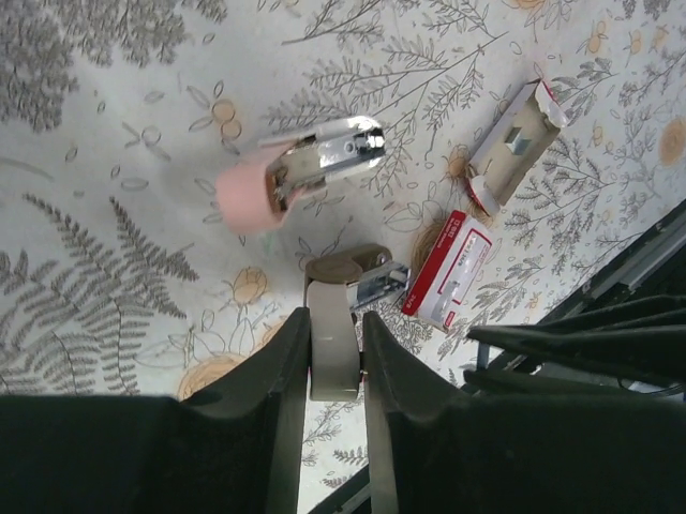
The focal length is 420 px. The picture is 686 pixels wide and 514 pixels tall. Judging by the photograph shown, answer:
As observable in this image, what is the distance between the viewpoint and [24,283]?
16.0 cm

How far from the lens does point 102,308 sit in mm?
175

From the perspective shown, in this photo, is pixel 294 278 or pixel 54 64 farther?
pixel 294 278

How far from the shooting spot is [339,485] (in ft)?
0.879

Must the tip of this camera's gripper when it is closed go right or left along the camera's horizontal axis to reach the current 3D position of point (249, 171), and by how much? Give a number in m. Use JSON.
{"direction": "left", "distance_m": 0.025}

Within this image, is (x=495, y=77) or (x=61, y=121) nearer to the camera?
(x=61, y=121)

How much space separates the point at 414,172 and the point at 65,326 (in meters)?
0.183

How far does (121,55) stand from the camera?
156 mm

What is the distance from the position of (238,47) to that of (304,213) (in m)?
0.078

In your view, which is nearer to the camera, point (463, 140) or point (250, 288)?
point (250, 288)

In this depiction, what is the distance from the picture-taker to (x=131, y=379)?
18.8 centimetres

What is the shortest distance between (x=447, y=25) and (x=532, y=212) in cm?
13.7

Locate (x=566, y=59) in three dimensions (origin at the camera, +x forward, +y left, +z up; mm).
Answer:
(267, -143, 132)

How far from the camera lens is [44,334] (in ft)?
0.549

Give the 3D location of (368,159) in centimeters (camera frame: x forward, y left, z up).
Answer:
(19.8, -1.1, 4.9)

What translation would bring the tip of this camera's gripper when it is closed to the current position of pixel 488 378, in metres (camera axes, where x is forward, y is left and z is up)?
(0.010, -0.058, -0.026)

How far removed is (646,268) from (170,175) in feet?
1.347

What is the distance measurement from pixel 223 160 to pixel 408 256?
119 mm

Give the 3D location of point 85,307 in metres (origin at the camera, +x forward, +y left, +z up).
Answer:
(0.172, 0.108, -0.019)

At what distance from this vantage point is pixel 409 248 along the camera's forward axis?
24.6cm

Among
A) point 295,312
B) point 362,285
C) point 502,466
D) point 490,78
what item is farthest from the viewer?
point 490,78

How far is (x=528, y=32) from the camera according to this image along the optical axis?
24.6 centimetres

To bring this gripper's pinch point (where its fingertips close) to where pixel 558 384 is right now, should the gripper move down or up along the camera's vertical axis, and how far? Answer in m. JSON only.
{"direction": "down", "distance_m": 0.022}

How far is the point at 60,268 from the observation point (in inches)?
6.46

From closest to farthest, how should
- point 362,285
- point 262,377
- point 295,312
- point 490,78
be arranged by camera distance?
1. point 262,377
2. point 295,312
3. point 362,285
4. point 490,78

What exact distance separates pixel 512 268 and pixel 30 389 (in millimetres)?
281

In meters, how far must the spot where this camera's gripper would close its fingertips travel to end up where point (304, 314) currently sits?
0.019
